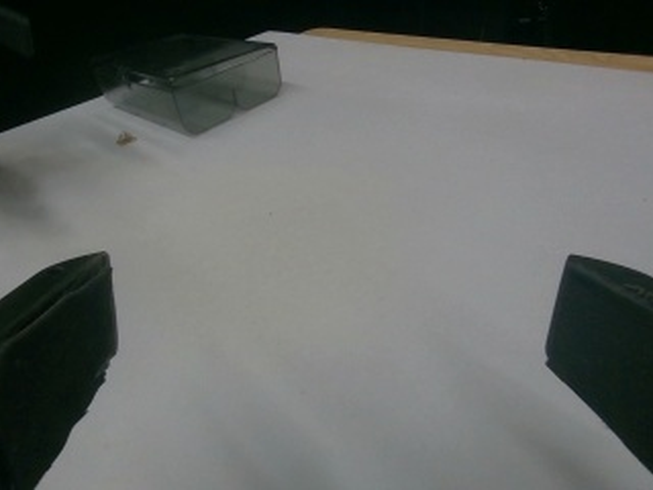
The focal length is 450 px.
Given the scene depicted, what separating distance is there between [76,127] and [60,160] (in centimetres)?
8.3

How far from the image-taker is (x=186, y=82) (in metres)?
0.371

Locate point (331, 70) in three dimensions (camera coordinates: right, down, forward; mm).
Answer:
(5, -194, 494)

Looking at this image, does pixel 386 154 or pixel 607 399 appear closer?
pixel 607 399

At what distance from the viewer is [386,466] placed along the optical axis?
0.510 feet

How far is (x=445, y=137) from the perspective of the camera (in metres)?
0.338

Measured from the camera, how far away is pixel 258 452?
0.162 meters

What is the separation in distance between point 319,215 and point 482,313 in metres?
0.115

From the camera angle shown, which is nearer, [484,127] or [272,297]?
[272,297]

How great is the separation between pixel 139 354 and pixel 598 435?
0.612 ft

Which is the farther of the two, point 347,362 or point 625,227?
point 625,227

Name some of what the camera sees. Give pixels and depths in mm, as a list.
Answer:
- box [190, 78]: 373 mm

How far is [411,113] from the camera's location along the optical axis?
380mm

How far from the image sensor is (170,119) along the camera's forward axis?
0.404 meters

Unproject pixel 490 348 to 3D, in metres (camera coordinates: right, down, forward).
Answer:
(0.067, 0.043, 0.190)

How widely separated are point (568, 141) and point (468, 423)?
8.98 inches

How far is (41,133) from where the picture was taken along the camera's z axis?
0.464 metres

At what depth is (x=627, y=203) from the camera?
25.4 cm
